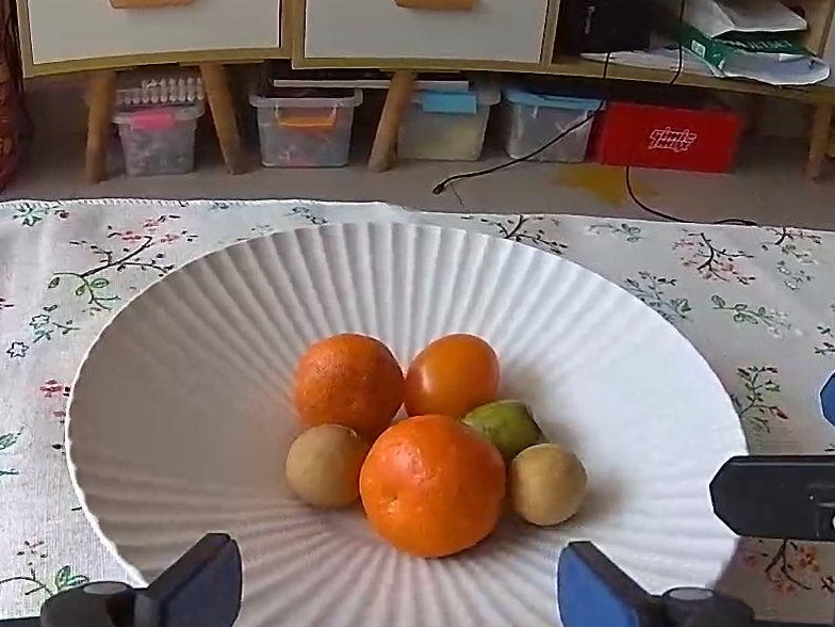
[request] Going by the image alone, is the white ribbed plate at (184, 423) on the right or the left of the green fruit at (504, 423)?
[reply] left
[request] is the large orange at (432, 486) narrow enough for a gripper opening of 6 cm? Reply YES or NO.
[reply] YES
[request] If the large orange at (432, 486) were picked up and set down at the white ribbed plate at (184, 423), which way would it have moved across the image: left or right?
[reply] left
